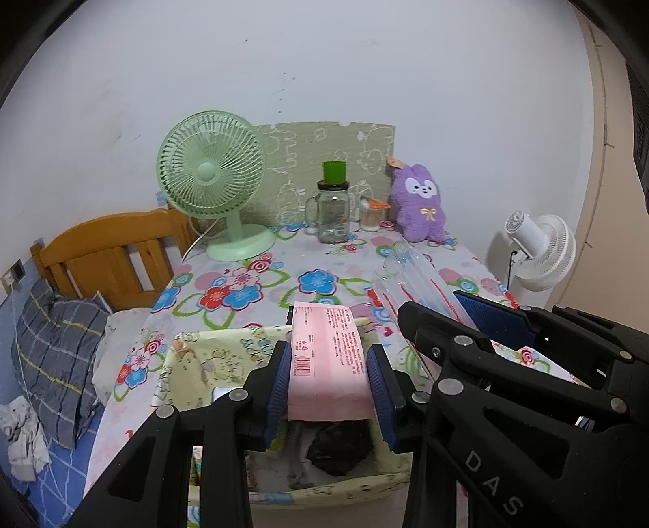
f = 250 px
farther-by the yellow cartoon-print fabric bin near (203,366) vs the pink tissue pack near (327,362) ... 11 cm.
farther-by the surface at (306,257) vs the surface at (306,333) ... 39 cm.
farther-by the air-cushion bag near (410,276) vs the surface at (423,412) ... 6 cm.
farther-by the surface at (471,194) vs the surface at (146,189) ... 13 cm.
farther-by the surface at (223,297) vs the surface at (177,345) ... 22 cm.
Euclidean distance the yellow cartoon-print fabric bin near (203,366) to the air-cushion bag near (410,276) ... 23 cm.
